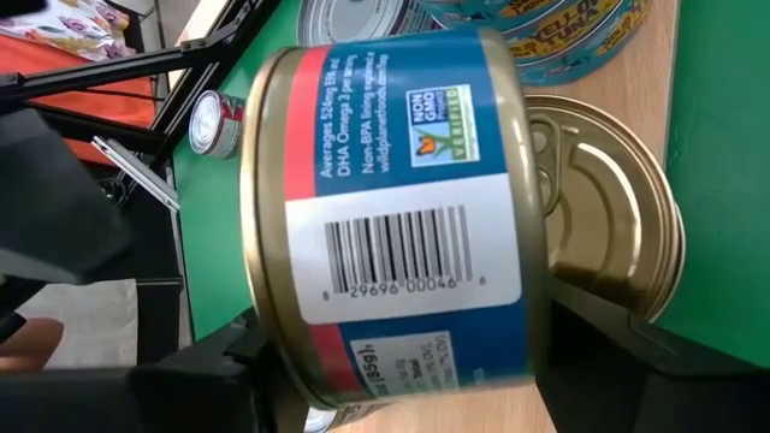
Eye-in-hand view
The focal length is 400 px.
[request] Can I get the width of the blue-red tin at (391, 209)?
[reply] 4.8 centimeters.
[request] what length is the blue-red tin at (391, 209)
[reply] 7.1 centimeters.
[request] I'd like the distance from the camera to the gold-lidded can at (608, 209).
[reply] 11.1 centimeters.
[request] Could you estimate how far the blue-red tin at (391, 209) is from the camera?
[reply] 6.3 centimeters.
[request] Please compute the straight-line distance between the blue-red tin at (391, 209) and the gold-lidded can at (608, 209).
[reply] 7.8 centimeters.
